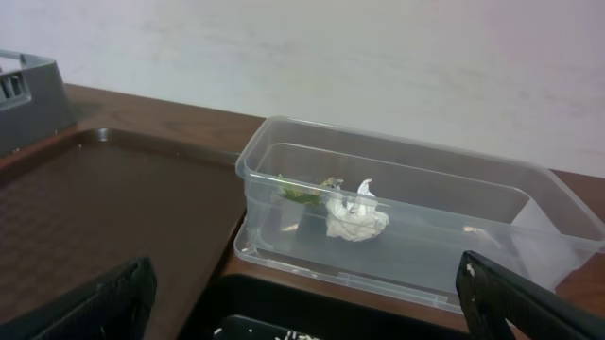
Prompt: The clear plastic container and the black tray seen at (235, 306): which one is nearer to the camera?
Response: The black tray

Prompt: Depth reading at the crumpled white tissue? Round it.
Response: Approx. 27 cm

